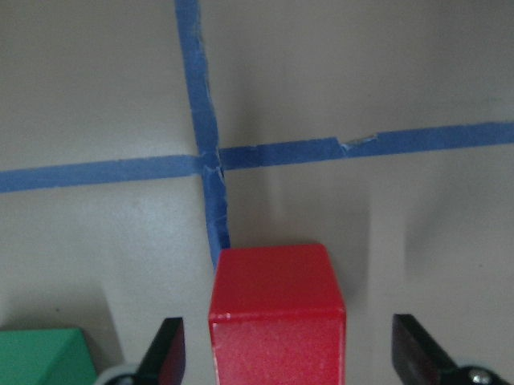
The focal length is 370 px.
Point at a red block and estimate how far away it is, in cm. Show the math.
Position in the image: (277, 314)
Endpoints: (209, 314), (345, 314)
Size in the image = 345 - 209 = 136 px
Physical size ≈ 4.8 cm
Distance = focal length × physical size / size in the image = 370 × 4.8 / 136 = 13.1 cm
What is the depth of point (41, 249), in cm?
17.8
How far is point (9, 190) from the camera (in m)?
0.167
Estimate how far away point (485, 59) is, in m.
0.143
